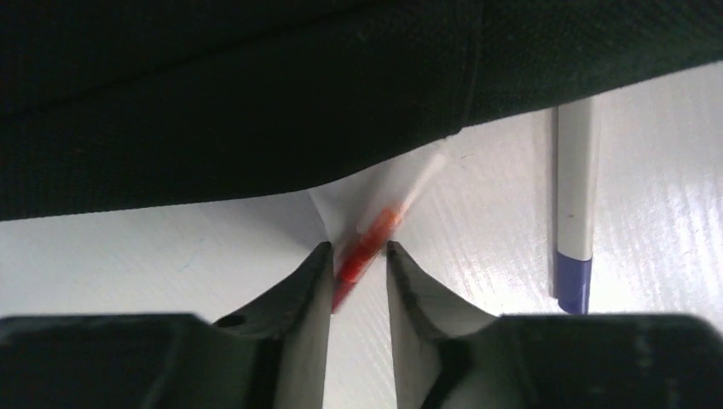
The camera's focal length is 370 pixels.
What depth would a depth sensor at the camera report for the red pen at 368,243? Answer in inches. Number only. 5.9
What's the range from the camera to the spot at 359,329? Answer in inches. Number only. 6.8
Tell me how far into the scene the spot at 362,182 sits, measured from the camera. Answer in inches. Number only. 5.5
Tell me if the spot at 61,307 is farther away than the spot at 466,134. Yes.
